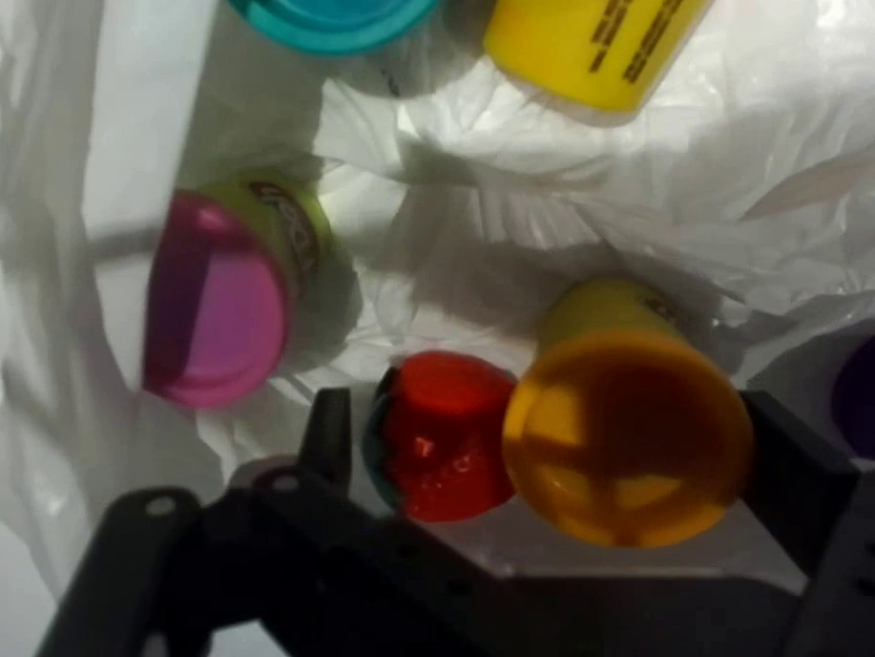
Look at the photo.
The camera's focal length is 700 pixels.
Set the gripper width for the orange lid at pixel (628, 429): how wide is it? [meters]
I'd say 0.050 meters.

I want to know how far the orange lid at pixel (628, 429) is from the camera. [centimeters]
Somewhere near 14.5 centimeters.

